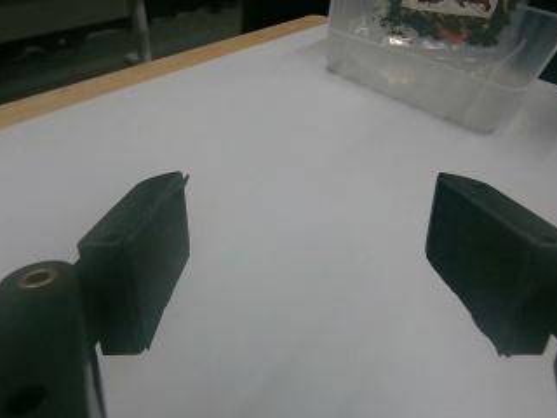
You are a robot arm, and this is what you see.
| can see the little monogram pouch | no |
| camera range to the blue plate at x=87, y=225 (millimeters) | not in this picture |
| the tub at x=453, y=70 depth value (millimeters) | 372 |
